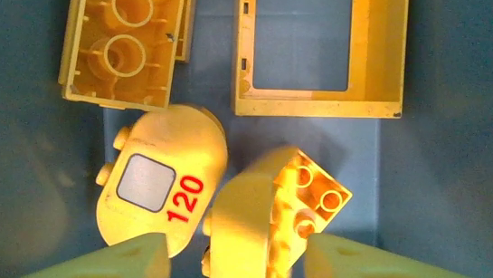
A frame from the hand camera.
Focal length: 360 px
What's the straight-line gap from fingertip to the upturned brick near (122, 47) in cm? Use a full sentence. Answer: The gap between the jaw tips and the upturned brick near (122, 47) is about 7.2 cm.
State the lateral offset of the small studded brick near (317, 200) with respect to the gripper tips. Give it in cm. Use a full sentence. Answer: The left/right gap between the gripper fingers and the small studded brick near (317, 200) measures 3.4 cm right.
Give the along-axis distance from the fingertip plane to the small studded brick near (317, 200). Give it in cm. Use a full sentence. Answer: In the pointing direction, the distance still to close between the jaws and the small studded brick near (317, 200) is 4.9 cm.
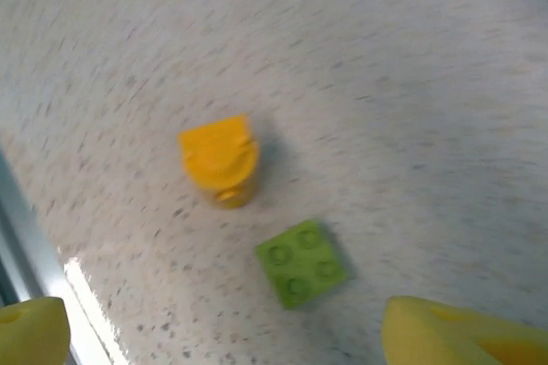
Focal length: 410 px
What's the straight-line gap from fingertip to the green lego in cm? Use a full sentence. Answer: The gap between the jaw tips and the green lego is about 9.9 cm.
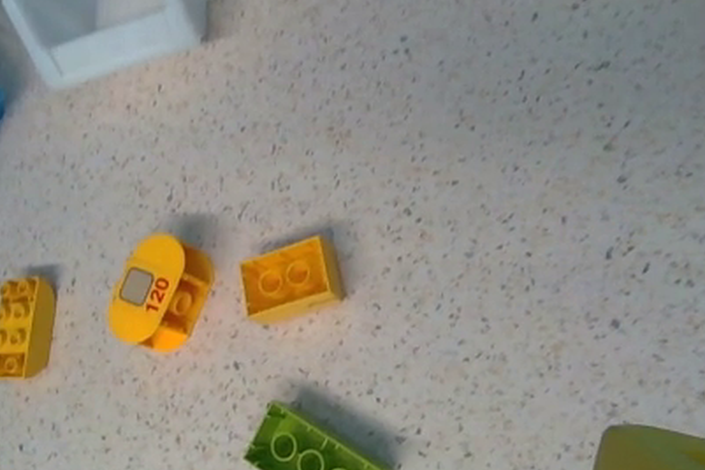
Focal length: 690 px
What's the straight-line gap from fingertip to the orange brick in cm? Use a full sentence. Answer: The gap between the jaw tips and the orange brick is about 26.2 cm.
